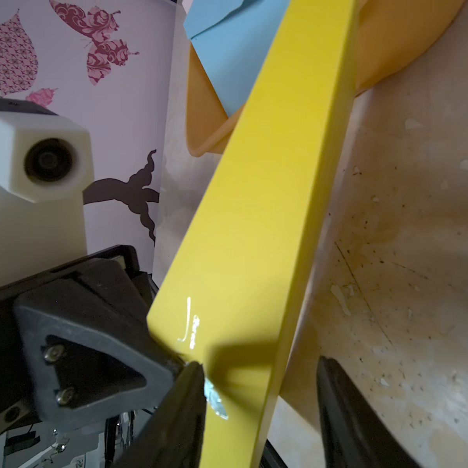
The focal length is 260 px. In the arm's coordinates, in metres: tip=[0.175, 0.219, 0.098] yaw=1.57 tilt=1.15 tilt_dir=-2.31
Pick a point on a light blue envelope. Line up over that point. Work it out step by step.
Light blue envelope: at (232, 28)
Where the gripper would land: (262, 374)
Error right in the picture ≈ -0.078 m
Error up in the picture ≈ 0.220 m
Picture right, in the arm's axes = (cos(yaw), sin(yaw)) = (cos(1.57), sin(1.57)) = (0.001, 1.000)
Picture up, in the arm's axes = (-sin(yaw), cos(yaw)) = (-1.000, 0.001)
Move = error right · picture right + error up · picture up = -0.078 · (0.001, 1.000) + 0.220 · (-1.000, 0.001) = (-0.220, -0.078) m
Target = tip + move = (0.175, 0.219) + (-0.220, -0.078) = (-0.045, 0.141) m
Length of the move = √((-0.220)² + (-0.078)²) = 0.233 m
Lined up to begin with (within 0.02 m)? 0.233 ≥ 0.02, so no
